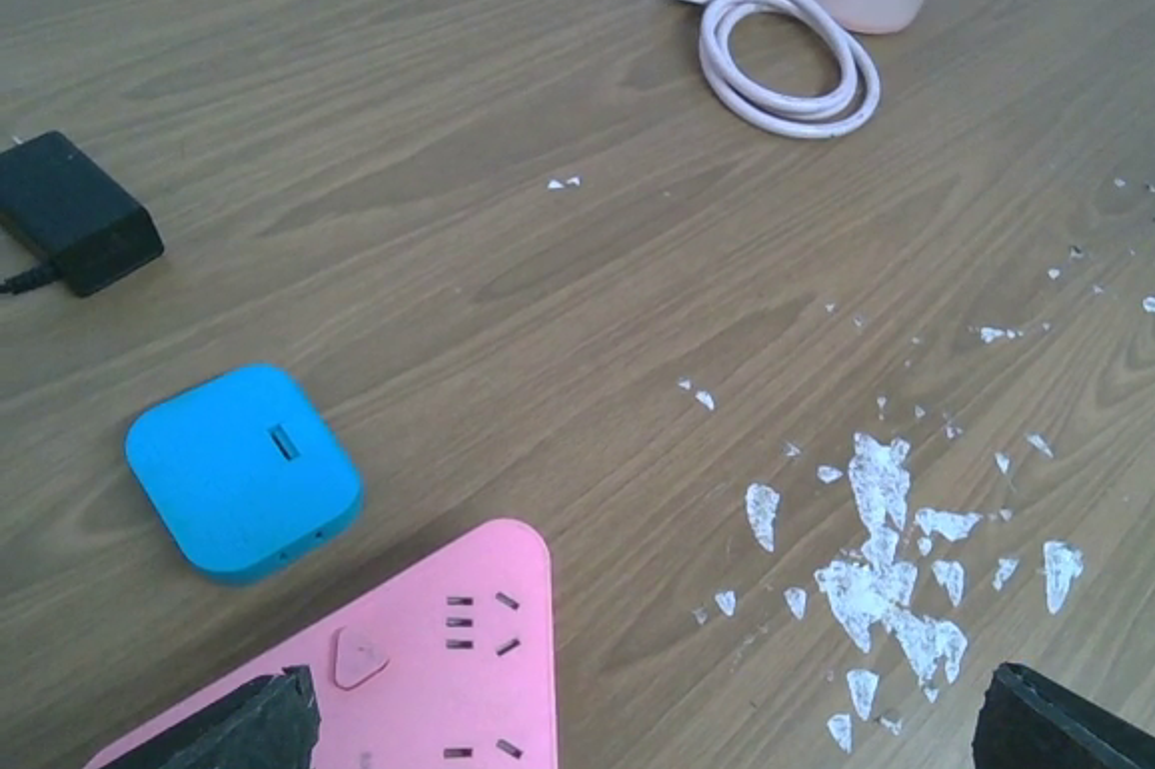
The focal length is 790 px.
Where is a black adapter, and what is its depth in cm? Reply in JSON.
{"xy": [90, 232], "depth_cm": 26.5}
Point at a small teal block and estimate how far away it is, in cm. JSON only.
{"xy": [250, 482], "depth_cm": 24.9}
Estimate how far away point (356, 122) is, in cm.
34.7
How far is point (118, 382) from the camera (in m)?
0.270
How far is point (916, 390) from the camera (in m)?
0.349
